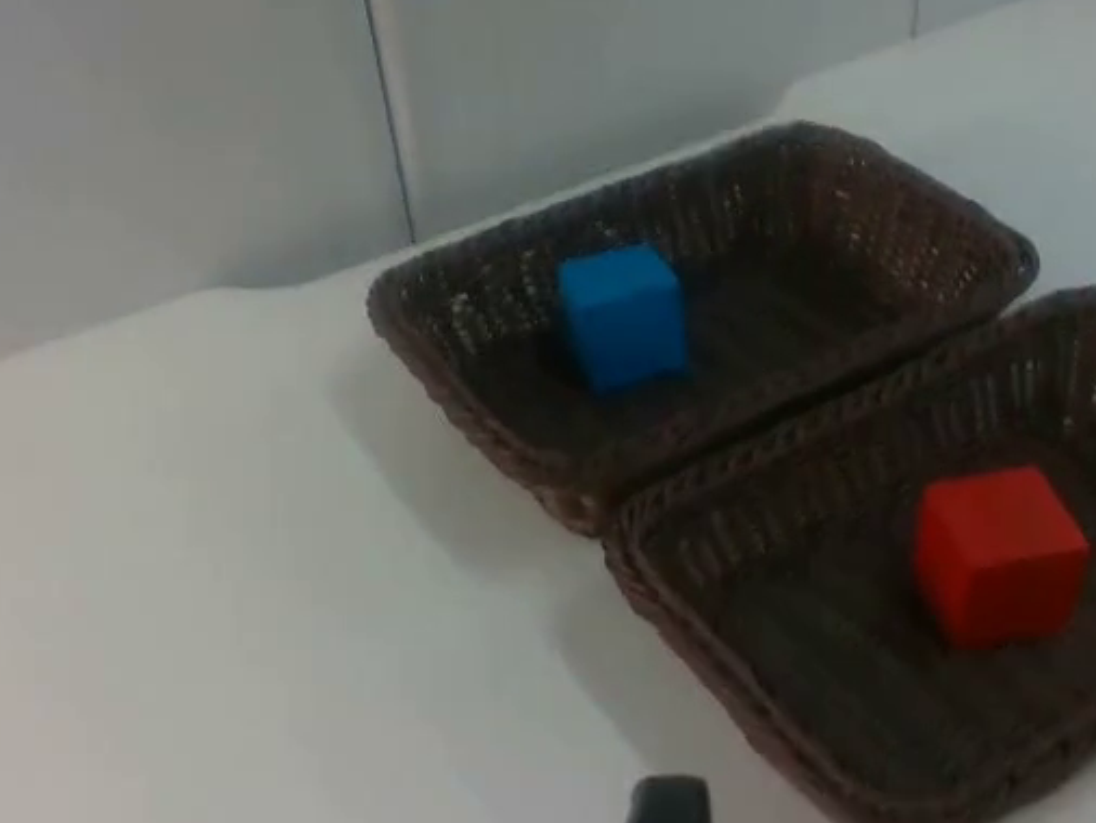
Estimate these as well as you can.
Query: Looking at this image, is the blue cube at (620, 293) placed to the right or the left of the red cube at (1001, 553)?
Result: left
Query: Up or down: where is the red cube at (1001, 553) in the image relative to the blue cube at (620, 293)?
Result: down
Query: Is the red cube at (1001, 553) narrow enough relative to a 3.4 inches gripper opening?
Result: yes
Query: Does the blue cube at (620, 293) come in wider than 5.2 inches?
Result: no
